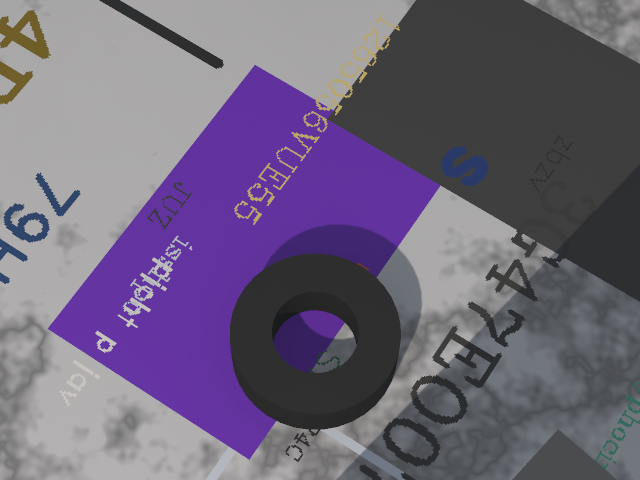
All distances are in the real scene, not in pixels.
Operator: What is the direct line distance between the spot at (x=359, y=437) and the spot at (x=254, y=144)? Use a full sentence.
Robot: The estimated distance from the spot at (x=254, y=144) to the spot at (x=359, y=437) is 12.8 centimetres.
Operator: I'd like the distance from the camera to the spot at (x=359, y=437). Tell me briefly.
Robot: The spot at (x=359, y=437) is at a depth of 55.7 centimetres.
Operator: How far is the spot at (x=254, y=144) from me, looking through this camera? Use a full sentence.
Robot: The spot at (x=254, y=144) has a depth from the camera of 60.6 centimetres.
